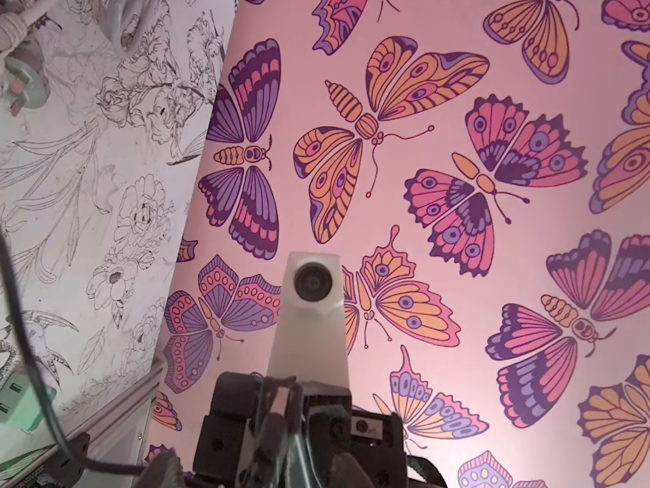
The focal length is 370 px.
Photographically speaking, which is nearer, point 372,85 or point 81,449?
point 81,449

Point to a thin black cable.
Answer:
(11, 283)

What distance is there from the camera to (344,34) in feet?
1.951

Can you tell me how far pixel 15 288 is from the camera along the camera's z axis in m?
0.273

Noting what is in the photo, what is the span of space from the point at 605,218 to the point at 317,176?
40.1 centimetres

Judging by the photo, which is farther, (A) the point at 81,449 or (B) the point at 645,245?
(B) the point at 645,245

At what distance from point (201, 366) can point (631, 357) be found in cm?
65.6

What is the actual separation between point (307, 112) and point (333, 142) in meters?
0.061

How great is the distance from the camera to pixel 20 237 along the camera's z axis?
10.60 inches

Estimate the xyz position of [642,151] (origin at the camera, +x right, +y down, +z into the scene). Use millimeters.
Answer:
(409, -111, 583)

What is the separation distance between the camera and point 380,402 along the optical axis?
628 mm

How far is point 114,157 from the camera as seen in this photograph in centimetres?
36.5

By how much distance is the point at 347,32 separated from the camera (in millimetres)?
594

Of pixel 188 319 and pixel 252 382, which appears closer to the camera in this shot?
pixel 252 382

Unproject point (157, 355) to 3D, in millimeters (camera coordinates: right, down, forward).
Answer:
(-322, 201, 649)

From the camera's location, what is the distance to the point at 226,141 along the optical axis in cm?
61.6

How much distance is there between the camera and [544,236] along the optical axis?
0.597m

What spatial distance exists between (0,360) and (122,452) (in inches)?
15.00
